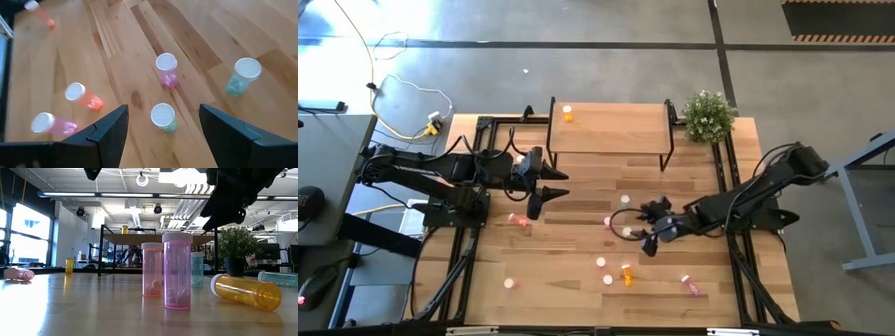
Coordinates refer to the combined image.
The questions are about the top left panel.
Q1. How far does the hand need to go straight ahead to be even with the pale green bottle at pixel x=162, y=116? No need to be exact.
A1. Roughly 5 cm

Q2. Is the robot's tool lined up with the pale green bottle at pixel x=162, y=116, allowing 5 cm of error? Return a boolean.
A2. True

